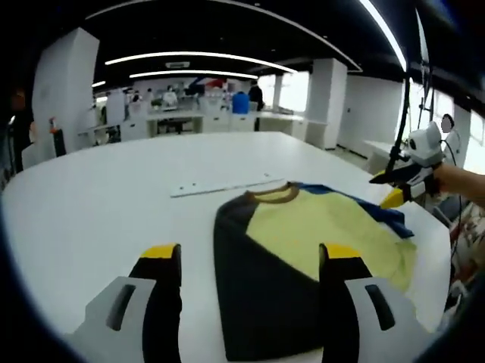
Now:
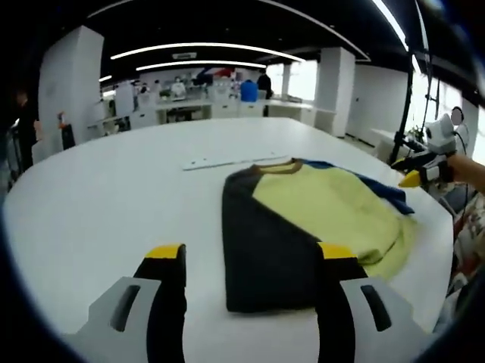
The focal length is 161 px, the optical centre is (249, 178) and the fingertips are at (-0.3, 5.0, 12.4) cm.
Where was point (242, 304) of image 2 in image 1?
[241, 348]
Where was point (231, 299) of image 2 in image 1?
[229, 347]
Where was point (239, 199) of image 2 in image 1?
[233, 237]
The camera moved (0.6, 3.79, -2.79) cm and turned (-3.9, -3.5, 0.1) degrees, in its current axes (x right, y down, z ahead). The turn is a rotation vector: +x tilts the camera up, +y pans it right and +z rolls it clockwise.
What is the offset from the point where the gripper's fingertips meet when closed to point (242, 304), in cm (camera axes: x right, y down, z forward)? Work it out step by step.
Match in image 1: (241, 348)
Lens distortion: too large to triangulate
Depth ≈ 12.3 cm
Right of the camera ≈ -0.7 cm
Down from the camera ≈ 12.5 cm
From the fingertips = (right, down, depth) − fingertips = (-0.7, 12.5, 12.3) − (-0.3, 5.0, 12.4) = (-0.4, 7.5, -0.1) cm
Between the fingers? no
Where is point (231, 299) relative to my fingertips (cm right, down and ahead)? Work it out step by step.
Match in image 1: (229, 347)
Lens distortion: too large to triangulate
Depth ≈ 12.9 cm
Right of the camera ≈ -1.8 cm
Down from the camera ≈ 12.3 cm
From the fingertips = (right, down, depth) − fingertips = (-1.8, 12.3, 12.9) − (-0.3, 5.0, 12.4) = (-1.5, 7.3, 0.5) cm
Between the fingers? no
